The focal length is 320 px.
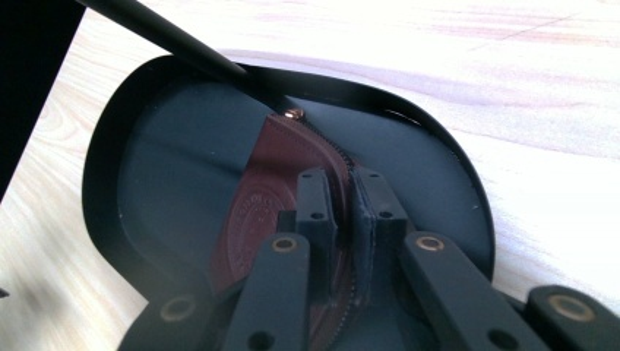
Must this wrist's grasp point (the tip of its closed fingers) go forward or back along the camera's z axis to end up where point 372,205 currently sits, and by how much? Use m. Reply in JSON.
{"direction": "back", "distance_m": 0.027}

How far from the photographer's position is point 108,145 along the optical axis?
27.1 cm

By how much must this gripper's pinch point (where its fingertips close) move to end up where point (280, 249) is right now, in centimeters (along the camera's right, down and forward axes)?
(-1.5, 1.0, -4.2)

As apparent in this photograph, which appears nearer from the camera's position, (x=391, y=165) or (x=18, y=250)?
(x=391, y=165)

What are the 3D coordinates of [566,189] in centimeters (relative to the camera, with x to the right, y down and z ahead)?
(10.3, 0.6, 12.7)

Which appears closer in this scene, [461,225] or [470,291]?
[470,291]

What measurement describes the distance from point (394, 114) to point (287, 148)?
2.27 inches

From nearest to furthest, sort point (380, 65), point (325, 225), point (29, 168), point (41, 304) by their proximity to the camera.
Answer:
point (325, 225)
point (380, 65)
point (41, 304)
point (29, 168)

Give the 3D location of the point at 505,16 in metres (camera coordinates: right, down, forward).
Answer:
(0.094, -0.076, 0.151)

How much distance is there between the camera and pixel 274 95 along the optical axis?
20.1 centimetres

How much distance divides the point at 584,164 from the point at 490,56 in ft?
0.206

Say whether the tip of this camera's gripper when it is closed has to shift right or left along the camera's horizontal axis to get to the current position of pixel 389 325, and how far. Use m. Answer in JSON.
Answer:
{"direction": "right", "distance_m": 0.025}

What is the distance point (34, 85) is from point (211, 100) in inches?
14.48

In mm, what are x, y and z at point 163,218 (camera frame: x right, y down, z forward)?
(-111, 33, 240)

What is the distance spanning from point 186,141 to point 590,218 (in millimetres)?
241

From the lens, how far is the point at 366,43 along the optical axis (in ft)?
0.609

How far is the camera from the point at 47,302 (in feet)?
0.980

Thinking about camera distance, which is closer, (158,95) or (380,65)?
(380,65)

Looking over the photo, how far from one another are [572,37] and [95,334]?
1.178 feet

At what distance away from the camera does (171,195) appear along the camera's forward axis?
24.1 cm

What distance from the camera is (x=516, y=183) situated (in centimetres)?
13.5

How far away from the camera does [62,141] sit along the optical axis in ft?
1.166

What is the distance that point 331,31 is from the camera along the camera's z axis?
0.200 metres

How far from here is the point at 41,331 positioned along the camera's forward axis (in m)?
0.293

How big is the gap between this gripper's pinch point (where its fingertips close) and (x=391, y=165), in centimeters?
5.8

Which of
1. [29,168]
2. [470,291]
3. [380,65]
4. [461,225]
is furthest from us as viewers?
[29,168]

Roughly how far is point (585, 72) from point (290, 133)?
5.17 inches
